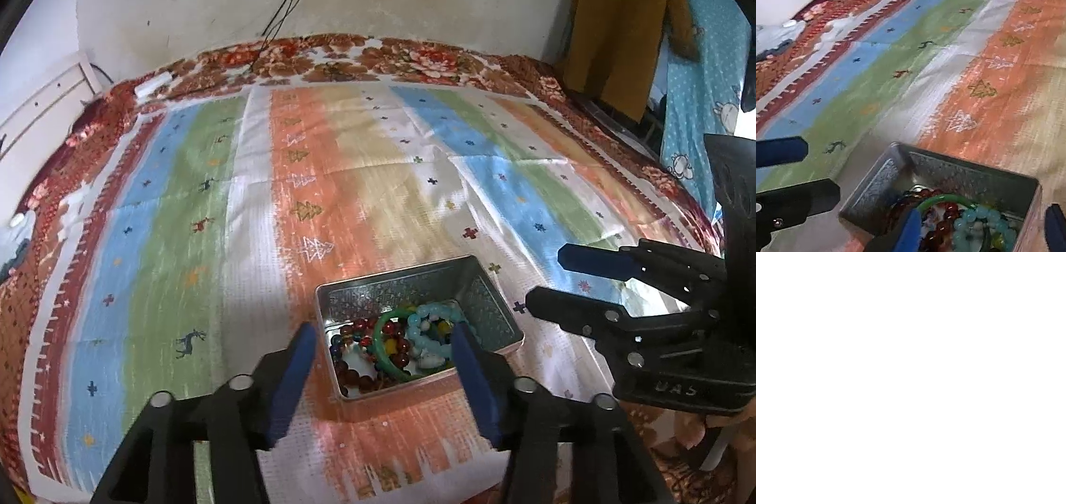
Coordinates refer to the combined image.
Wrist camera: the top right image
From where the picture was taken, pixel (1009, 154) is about 29.2 cm away.
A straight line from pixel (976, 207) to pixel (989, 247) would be 3.8 cm long.
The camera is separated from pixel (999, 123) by 33.0 cm.
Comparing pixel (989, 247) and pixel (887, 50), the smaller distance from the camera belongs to pixel (989, 247).
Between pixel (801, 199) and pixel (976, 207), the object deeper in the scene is pixel (976, 207).
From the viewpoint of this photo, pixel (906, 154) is 26.5 cm away.
